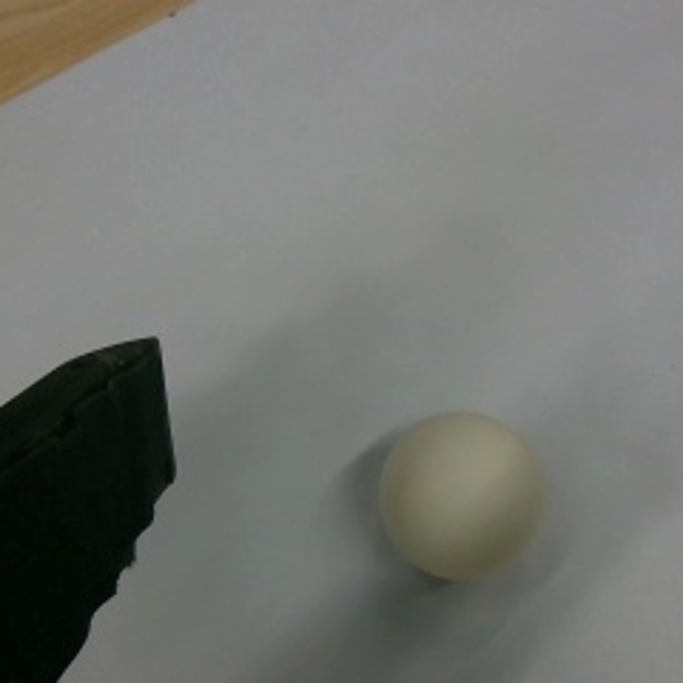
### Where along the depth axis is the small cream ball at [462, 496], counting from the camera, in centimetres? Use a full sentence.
The estimated depth of the small cream ball at [462, 496] from the camera is 13.6 centimetres.

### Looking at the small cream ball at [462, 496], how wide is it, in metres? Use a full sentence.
The span of the small cream ball at [462, 496] from edge to edge is 0.038 metres.

